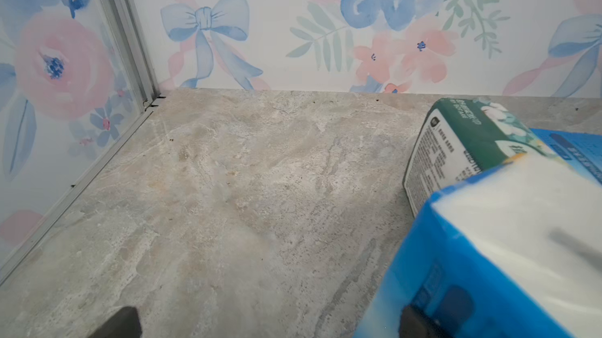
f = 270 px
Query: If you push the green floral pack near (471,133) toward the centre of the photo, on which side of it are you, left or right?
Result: Right.
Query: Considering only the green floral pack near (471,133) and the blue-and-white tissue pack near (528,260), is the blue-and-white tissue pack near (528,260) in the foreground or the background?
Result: The foreground.
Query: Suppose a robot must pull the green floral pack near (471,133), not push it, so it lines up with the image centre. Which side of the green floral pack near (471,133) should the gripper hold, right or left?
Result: Left.
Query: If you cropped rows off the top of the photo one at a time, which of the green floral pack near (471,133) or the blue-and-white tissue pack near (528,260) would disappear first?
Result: The green floral pack.
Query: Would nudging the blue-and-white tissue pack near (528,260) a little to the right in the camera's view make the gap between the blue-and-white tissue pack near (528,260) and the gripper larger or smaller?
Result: Larger.
